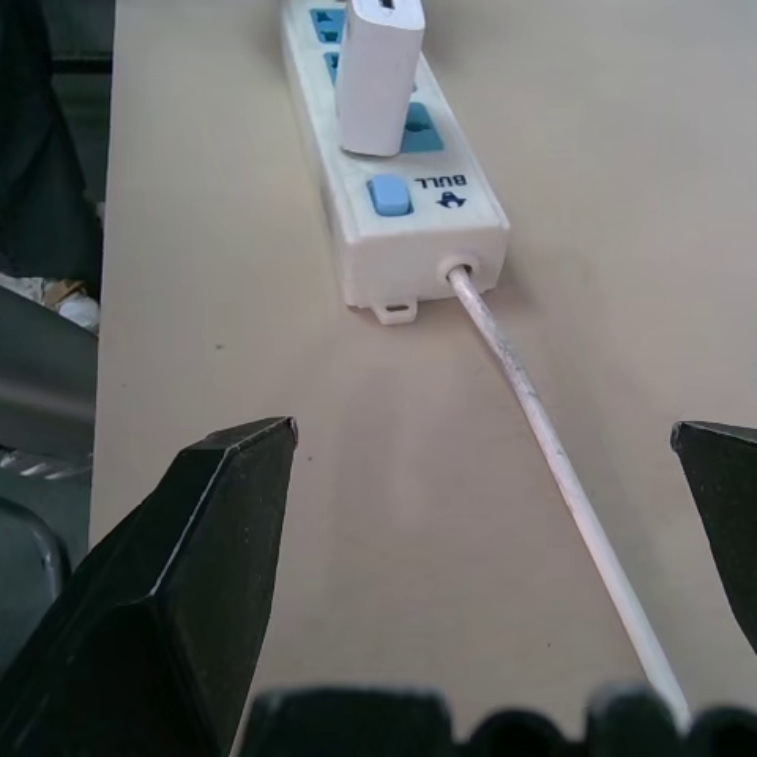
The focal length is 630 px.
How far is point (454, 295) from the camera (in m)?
0.23
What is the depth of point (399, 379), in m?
0.22
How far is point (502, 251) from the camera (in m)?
0.22
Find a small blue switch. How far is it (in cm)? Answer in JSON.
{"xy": [388, 193], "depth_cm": 20.9}
